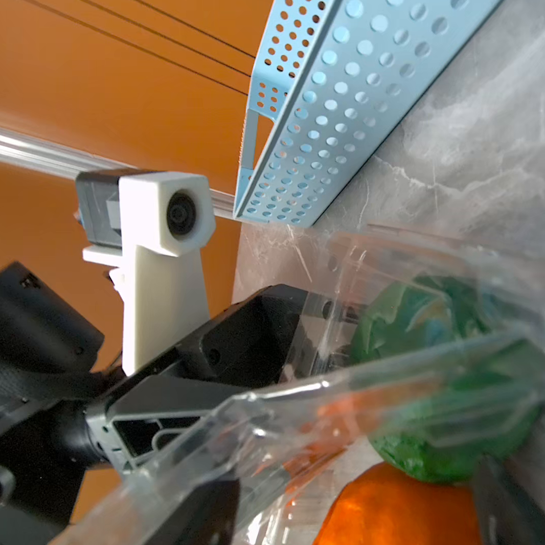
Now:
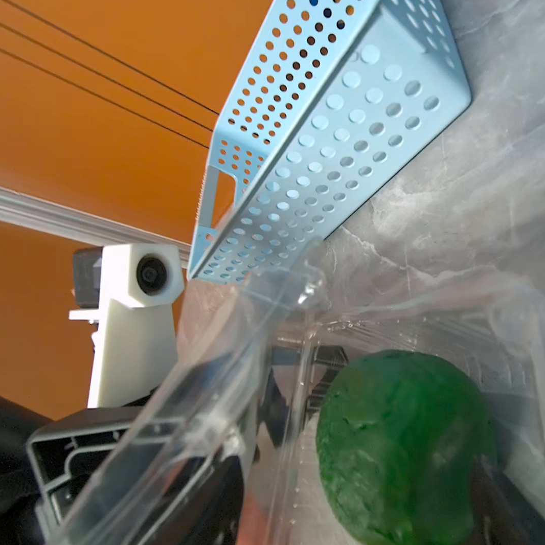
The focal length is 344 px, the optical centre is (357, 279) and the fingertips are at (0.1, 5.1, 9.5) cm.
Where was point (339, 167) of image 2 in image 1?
[366, 87]
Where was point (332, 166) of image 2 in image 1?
[358, 86]
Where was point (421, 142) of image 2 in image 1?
[452, 49]
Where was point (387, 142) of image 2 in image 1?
[414, 52]
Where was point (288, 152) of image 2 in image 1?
[313, 72]
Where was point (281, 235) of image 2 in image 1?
[315, 167]
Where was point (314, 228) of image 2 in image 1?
[346, 158]
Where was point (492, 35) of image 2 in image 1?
out of view
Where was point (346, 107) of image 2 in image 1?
[367, 13]
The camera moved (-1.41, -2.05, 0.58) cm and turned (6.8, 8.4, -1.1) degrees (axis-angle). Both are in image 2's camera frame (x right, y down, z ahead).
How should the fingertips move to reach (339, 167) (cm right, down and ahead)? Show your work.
Match in image 1: (366, 87)
Lens distortion: small, but non-square pixels can throw off triangulation
Estimated depth ~ 22.9 cm
Right of the camera ~ -1.2 cm
Down from the camera ~ -6.9 cm
Offset = (right, down, depth) - fingertips = (-1.2, -6.9, 22.9) - (0.1, 5.1, 9.5) = (-1.3, -12.0, 13.4) cm
Would the fingertips close on that exact spot? no
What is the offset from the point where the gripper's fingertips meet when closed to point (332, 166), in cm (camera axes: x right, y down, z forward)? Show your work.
Match in image 1: (358, 86)
Lens distortion: small, but non-square pixels can throw off triangulation
Estimated depth ~ 22.7 cm
Right of the camera ~ -1.6 cm
Down from the camera ~ -6.9 cm
Offset = (right, down, depth) - fingertips = (-1.6, -6.9, 22.7) - (0.1, 5.1, 9.5) = (-1.7, -12.0, 13.2) cm
Would the fingertips close on that exact spot? no
